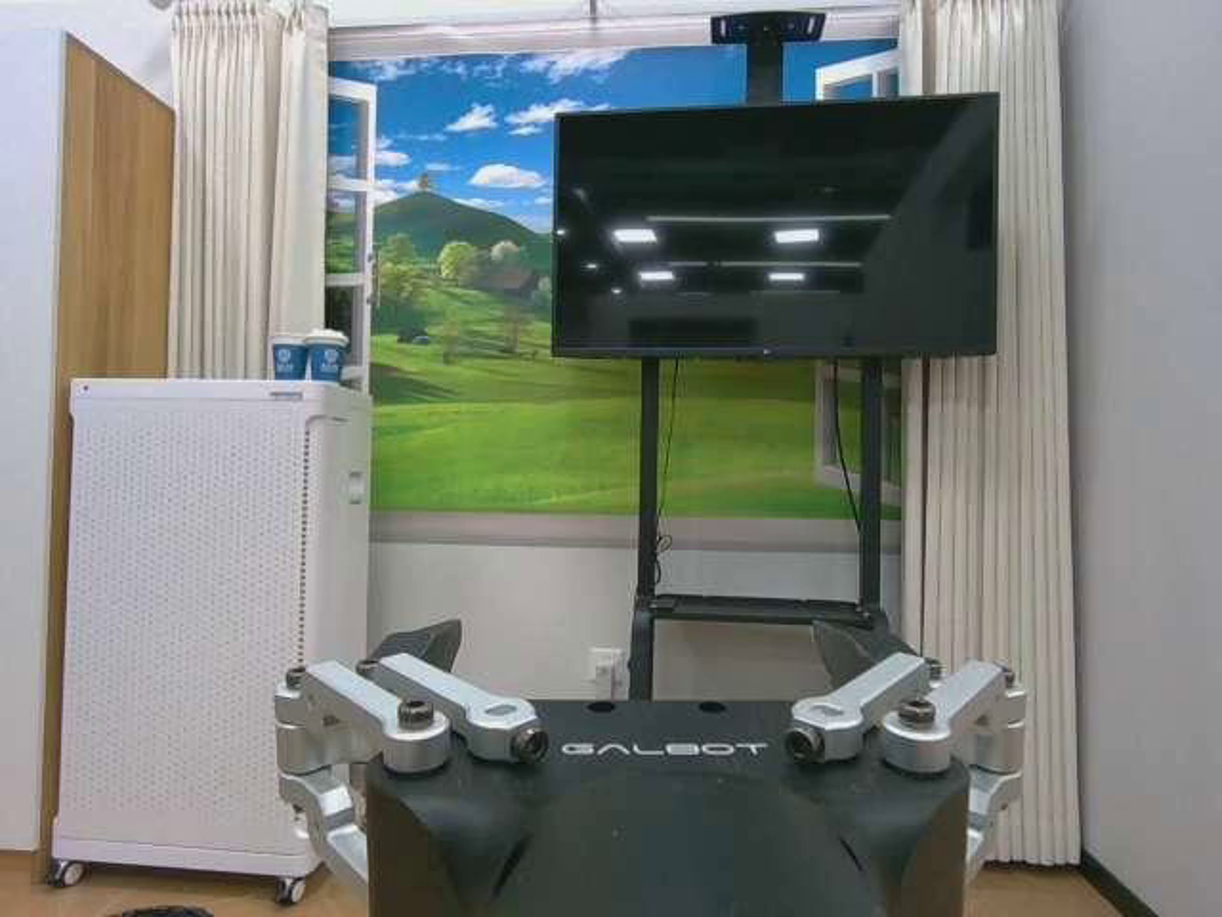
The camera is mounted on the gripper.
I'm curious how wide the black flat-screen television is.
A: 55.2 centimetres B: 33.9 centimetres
A

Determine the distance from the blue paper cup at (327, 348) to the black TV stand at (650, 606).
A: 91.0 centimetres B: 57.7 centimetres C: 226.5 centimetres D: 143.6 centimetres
A

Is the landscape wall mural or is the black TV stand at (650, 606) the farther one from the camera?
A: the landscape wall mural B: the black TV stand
A

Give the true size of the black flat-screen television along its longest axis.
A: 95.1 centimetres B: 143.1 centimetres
A

